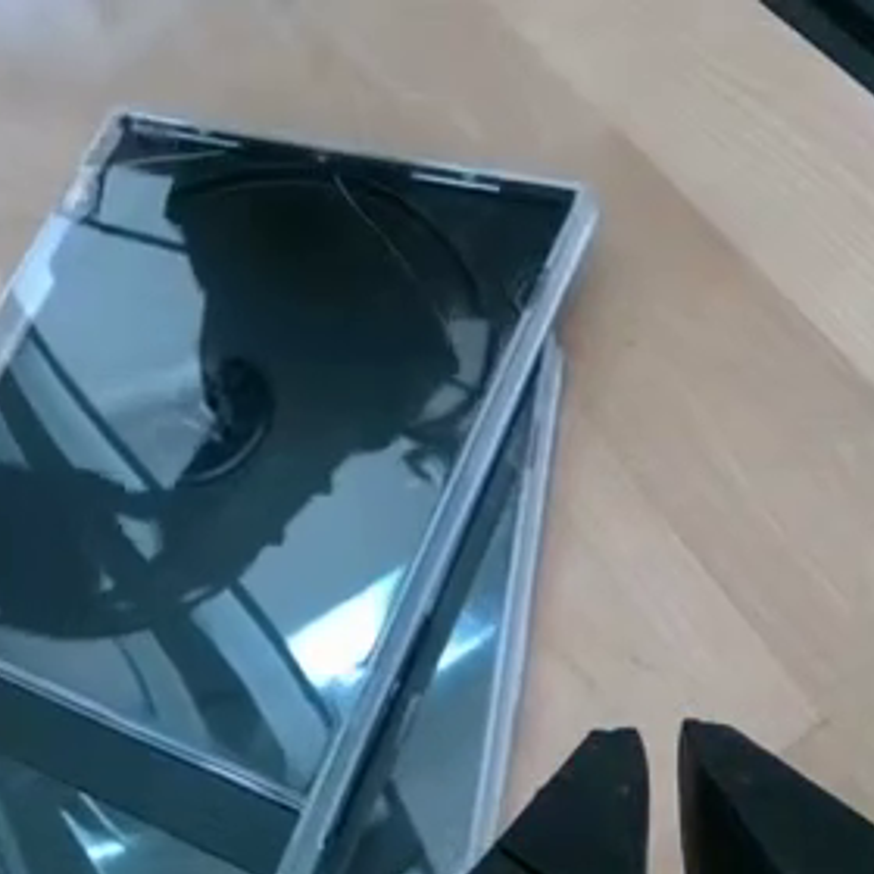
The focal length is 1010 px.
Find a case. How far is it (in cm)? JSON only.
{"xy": [135, 591], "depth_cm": 18.8}
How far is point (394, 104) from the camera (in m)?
0.235
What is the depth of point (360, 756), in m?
0.168
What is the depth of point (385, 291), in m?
0.197
